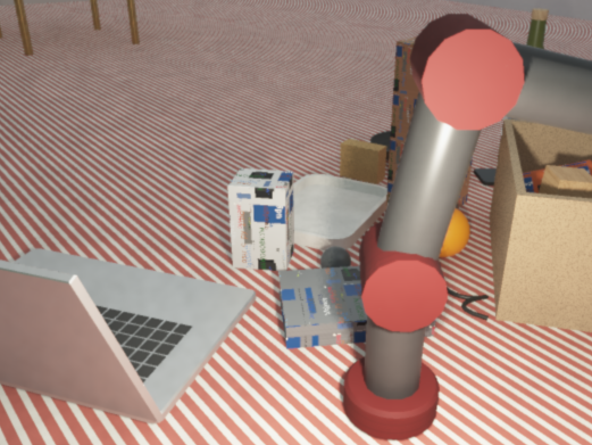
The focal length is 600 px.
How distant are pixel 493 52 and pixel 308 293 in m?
0.407

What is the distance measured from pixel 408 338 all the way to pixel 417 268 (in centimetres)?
8.2

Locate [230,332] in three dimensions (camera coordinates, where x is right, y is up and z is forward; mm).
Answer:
(-77, -130, 715)

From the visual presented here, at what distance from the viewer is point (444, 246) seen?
2.735 ft

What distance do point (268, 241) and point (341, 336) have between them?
192 mm

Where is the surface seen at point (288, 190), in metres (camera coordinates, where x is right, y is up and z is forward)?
(-0.010, 0.043, 0.807)

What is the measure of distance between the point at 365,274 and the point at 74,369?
0.274 meters

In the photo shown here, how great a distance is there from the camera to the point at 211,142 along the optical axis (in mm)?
1324

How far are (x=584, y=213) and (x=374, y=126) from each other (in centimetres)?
82.5

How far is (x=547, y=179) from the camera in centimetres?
75.3

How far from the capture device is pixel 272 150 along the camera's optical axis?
4.197ft

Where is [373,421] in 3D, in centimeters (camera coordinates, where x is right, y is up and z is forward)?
(7.2, -18.6, 55.7)

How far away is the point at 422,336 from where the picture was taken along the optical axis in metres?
0.544

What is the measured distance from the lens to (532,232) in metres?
0.669

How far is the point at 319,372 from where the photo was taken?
653 mm

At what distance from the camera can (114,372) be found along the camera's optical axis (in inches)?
20.89

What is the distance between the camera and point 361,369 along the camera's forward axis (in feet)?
1.980

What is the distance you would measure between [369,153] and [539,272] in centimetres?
47.1
